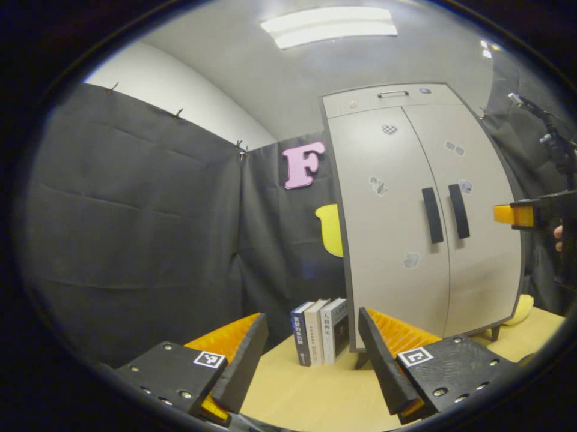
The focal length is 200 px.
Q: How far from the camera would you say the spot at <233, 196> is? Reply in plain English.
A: Close to 46.4 in.
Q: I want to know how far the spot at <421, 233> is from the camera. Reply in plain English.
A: Estimated at 14.8 in.
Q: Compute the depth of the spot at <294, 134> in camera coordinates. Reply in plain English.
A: 104.1 in, roughly.
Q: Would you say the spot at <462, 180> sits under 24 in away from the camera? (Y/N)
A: Y.
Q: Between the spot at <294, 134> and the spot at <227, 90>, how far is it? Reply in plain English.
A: About 50.4 in apart.
